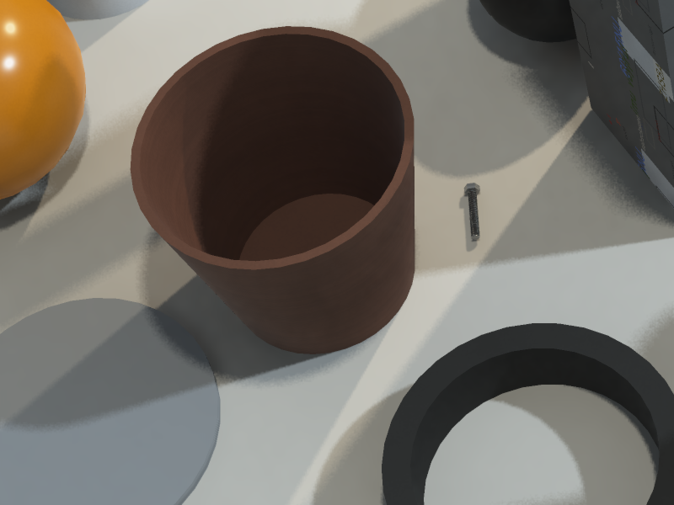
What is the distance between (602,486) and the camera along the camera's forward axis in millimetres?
770

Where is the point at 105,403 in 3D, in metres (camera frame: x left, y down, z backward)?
(0.076, 0.050, -0.817)

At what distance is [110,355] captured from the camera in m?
0.826

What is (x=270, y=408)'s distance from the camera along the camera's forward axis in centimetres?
80.8

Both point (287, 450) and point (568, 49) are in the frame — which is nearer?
point (287, 450)

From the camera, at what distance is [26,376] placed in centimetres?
82.8

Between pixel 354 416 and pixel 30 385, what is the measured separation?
11.1 centimetres

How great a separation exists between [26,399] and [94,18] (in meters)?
0.159

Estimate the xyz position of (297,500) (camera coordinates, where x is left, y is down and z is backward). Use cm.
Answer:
(1.2, 7.9, -78.8)

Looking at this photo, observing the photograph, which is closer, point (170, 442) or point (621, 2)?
point (621, 2)

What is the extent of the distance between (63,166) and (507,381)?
18.9 centimetres

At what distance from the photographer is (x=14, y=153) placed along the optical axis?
82.9cm

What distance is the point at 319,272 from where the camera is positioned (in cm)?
75.2

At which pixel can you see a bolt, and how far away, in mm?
(473,205), 828 mm

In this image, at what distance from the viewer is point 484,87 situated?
857 millimetres

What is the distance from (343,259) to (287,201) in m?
0.095

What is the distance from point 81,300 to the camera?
840 millimetres
